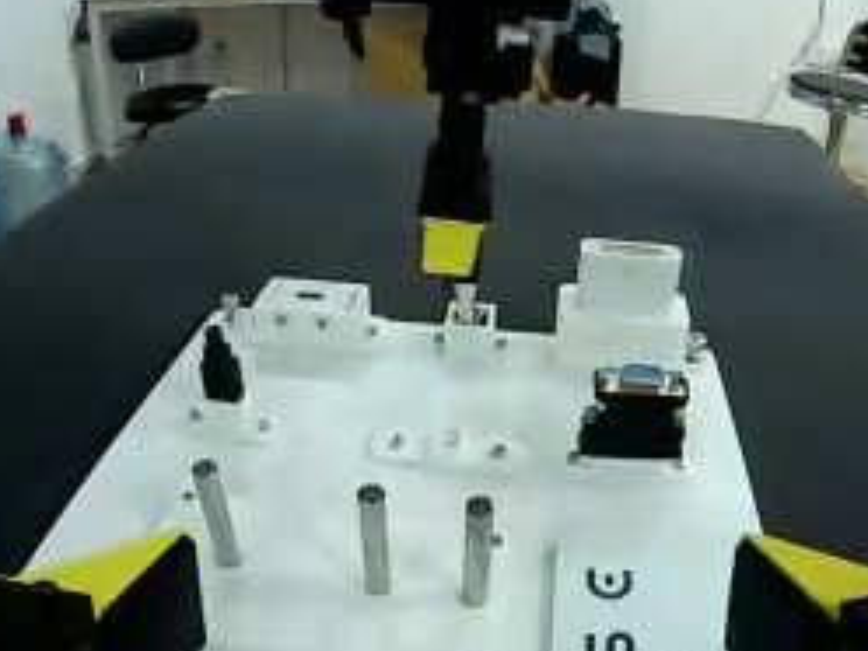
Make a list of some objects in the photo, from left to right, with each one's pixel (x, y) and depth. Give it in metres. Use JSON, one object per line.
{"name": "black stool", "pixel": [162, 36], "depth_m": 2.055}
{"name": "white plastic block", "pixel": [334, 316], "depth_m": 0.336}
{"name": "silver metal peg", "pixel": [376, 554], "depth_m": 0.203}
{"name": "silver metal peg", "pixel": [477, 551], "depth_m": 0.195}
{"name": "white plastic block", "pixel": [614, 278], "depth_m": 0.317}

